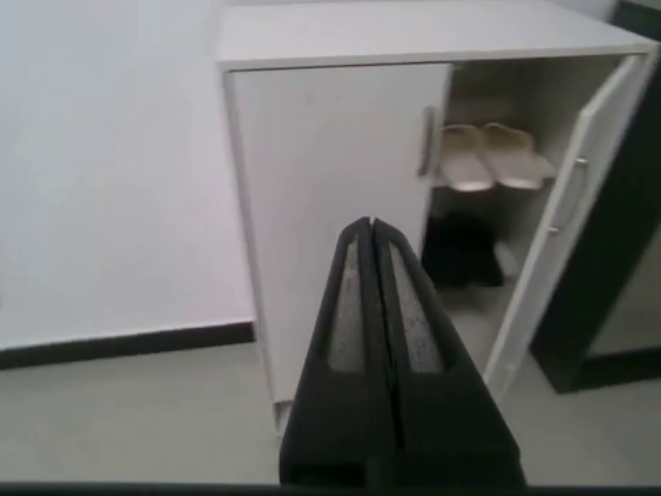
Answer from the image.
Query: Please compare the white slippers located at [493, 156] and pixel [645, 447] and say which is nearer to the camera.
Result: white slippers located at [493, 156]
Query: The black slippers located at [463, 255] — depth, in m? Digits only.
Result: 0.792
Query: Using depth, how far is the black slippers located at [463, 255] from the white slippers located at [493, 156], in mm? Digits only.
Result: 196
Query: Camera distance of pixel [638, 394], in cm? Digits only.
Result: 98.1
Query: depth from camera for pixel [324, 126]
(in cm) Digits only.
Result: 48.1
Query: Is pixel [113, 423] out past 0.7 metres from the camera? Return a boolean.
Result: True
